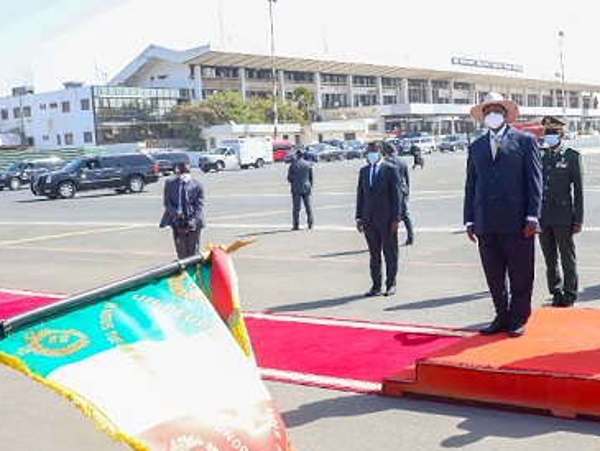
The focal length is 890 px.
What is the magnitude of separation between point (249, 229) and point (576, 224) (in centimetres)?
1184

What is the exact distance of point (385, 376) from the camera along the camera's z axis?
22.8ft

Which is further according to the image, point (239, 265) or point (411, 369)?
point (239, 265)

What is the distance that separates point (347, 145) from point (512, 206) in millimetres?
59418

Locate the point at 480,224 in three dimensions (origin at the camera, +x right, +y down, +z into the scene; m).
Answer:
(1.48, -0.01, 7.14)

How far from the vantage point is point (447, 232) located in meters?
16.8

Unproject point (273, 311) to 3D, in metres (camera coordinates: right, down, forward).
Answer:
(-0.29, 0.98, 10.18)

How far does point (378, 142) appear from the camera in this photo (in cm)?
1097

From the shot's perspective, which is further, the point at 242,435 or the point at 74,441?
the point at 74,441

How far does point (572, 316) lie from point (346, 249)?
322 inches

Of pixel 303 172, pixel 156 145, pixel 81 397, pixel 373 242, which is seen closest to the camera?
pixel 81 397

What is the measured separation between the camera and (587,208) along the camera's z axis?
2025 cm

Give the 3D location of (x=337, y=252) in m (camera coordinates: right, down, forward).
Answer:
(0.64, 0.46, 15.03)

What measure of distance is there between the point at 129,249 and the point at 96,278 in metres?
3.79

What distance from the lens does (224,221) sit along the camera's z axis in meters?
22.3

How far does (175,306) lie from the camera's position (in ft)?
9.66

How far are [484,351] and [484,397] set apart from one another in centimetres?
55

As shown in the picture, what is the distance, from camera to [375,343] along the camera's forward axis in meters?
8.18

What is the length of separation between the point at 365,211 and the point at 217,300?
7626 millimetres

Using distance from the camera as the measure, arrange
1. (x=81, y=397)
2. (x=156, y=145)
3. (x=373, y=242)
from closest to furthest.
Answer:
1. (x=81, y=397)
2. (x=373, y=242)
3. (x=156, y=145)

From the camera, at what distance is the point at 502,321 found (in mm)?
7171

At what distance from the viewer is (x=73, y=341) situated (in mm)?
2714

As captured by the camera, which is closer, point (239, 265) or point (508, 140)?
point (508, 140)
